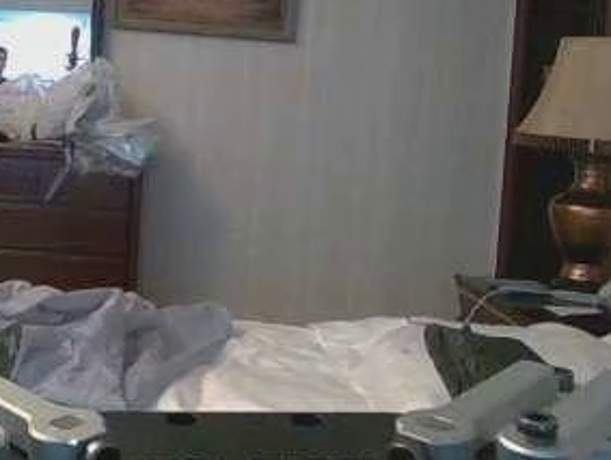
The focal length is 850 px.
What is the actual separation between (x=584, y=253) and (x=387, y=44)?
1.51 metres

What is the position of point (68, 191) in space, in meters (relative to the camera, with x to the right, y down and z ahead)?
(-0.899, -0.144, 3.134)

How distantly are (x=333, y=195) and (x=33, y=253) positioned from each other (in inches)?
52.37

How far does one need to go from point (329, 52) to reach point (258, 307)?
1.16 m

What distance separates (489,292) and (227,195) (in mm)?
1572

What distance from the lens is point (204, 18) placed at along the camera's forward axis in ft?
11.83

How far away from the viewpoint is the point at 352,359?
1626 mm

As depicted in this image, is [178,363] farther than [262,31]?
No

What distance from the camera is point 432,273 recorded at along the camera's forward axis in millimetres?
3866

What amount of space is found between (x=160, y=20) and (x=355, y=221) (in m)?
1.22

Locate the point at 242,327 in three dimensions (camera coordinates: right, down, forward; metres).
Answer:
(-0.133, 0.198, 1.769)

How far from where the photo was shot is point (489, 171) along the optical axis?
12.583 ft

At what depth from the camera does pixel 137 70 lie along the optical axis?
141.69 inches

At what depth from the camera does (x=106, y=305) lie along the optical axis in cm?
137.5

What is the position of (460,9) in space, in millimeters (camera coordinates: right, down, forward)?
(667, -959, 3736)

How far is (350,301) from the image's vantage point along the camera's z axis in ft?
12.60

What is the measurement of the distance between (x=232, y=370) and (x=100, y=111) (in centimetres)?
193.5

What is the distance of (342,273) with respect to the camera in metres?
3.82

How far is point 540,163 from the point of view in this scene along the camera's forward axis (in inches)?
144.50
